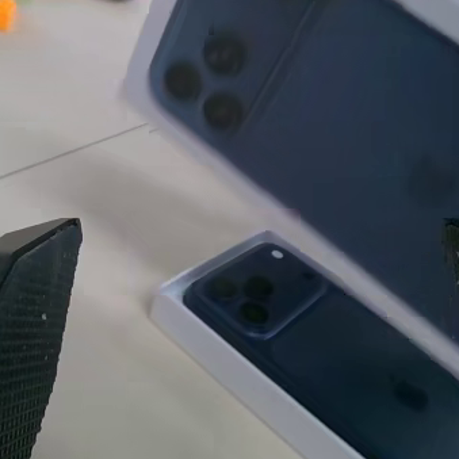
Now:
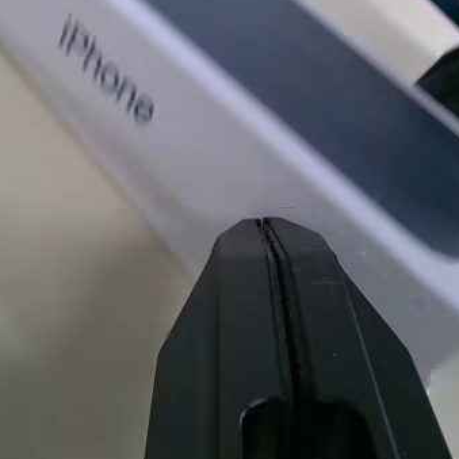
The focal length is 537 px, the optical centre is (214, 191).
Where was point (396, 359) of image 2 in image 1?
on the gripper
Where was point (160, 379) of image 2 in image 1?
on the gripper
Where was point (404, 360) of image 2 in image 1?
on the gripper
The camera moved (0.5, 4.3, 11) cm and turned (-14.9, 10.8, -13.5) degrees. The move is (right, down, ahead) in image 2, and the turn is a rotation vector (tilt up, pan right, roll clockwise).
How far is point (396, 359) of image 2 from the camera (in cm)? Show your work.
Match in image 1: it moves with the camera, so can't triangulate
Estimated depth ≈ 6.3 cm
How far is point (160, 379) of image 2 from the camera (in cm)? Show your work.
Match in image 1: it moves with the camera, so can't triangulate
Estimated depth ≈ 6.3 cm
